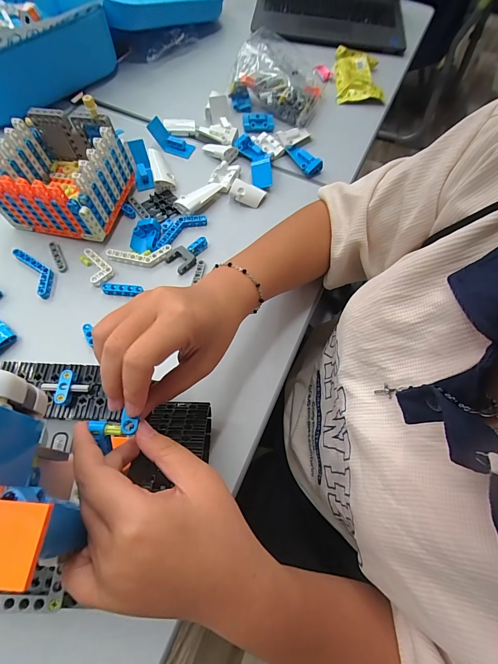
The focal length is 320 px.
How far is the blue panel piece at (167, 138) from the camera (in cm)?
51.0
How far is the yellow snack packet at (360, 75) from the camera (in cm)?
61.9
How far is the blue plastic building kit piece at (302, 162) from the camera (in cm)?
51.3
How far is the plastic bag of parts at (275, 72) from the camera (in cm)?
57.7
